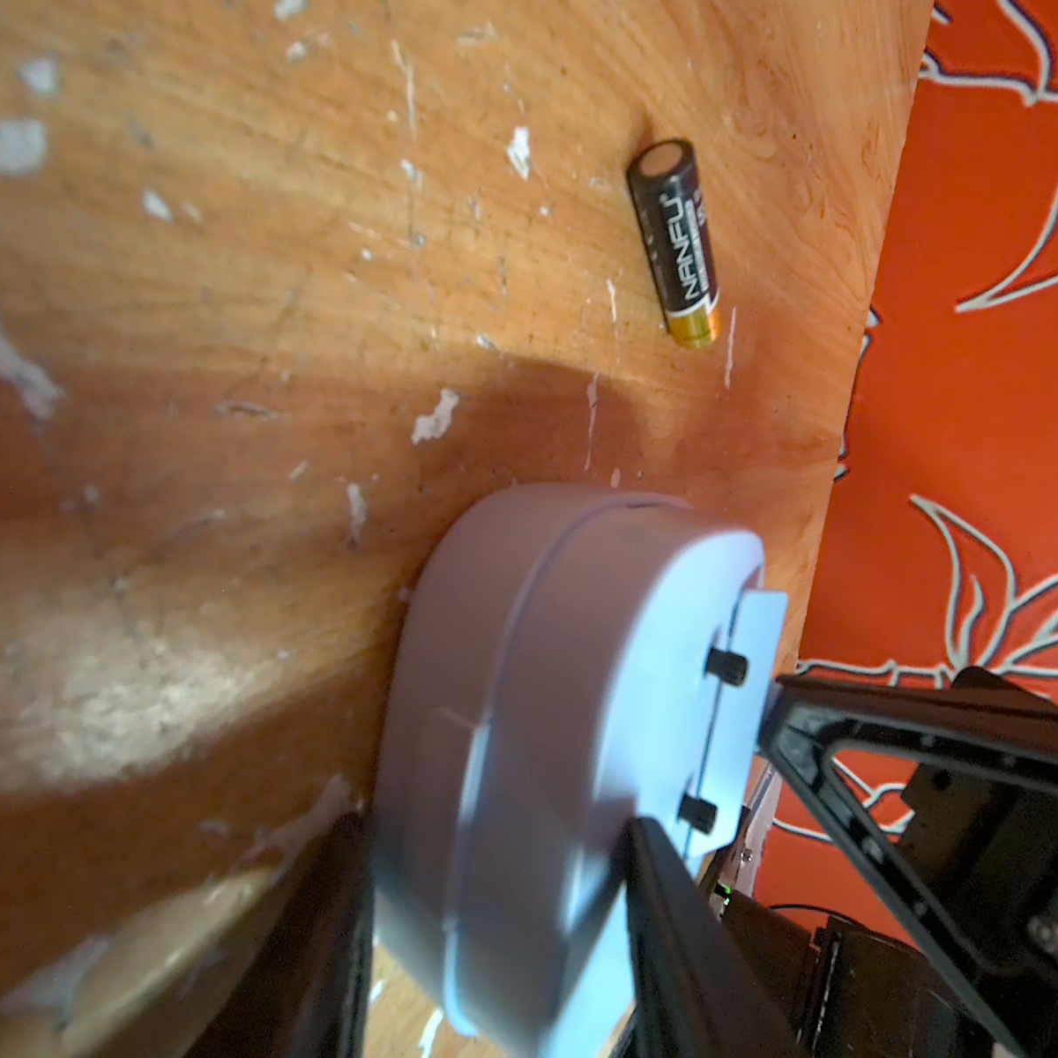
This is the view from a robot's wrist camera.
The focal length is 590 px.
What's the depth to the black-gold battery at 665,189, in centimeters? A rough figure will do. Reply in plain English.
13 cm from the camera.

